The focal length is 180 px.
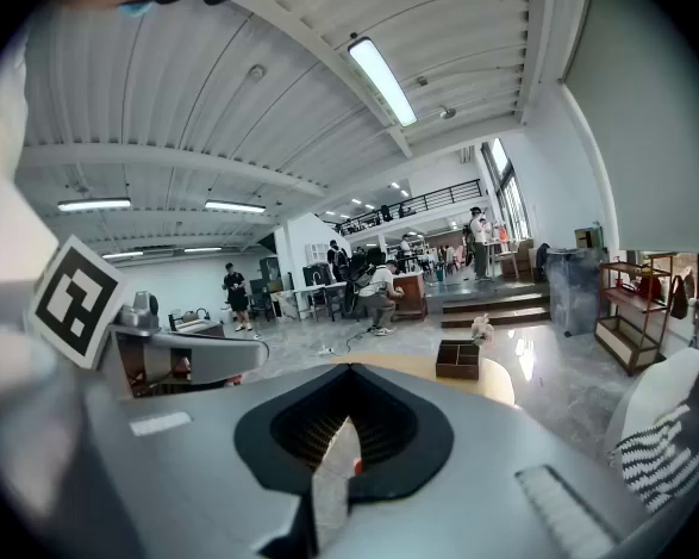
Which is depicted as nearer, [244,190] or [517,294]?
[517,294]

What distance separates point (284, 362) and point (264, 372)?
279mm

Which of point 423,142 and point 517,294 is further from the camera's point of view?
point 423,142

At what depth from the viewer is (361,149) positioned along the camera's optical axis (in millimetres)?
2390

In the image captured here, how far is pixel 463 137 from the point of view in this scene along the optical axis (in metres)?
1.894

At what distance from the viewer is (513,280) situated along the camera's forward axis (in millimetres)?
2335

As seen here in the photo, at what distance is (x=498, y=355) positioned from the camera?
125.9cm

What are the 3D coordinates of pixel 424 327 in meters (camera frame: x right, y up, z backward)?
(1.056, -0.675, -2.377)

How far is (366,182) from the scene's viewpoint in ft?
10.027

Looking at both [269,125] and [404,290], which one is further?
[404,290]

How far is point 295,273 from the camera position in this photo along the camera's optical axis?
4595 millimetres

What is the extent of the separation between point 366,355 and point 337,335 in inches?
72.46

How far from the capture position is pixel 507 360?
3.752ft

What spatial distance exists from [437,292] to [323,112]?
10.374 feet

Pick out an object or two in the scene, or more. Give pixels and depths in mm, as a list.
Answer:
- table (497,379): 551 mm
- box (457,360): 675 mm

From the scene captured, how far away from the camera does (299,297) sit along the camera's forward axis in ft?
14.860

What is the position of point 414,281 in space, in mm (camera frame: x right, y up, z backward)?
(1003, -38, -2649)

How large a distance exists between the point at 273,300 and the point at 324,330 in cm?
206.8
